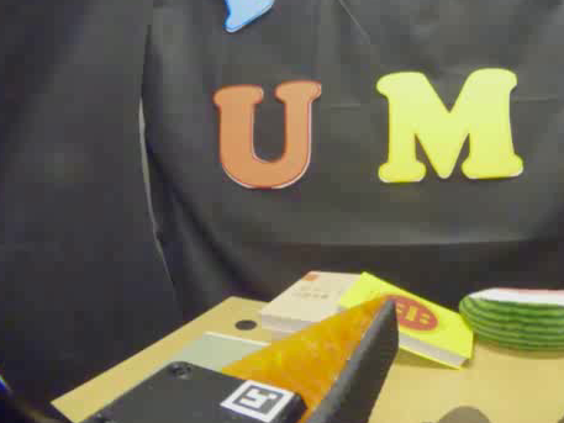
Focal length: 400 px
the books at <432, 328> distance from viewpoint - 71.9 centimetres.
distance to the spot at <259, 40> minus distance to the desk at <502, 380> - 53.2 centimetres.
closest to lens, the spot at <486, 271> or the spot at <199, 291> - The spot at <486, 271>.
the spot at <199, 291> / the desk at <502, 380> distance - 93.9 centimetres.
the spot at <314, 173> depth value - 107.0 centimetres.
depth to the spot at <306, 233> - 109.4 centimetres.
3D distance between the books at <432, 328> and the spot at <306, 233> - 46.9 centimetres.
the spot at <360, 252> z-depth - 103.5 centimetres.
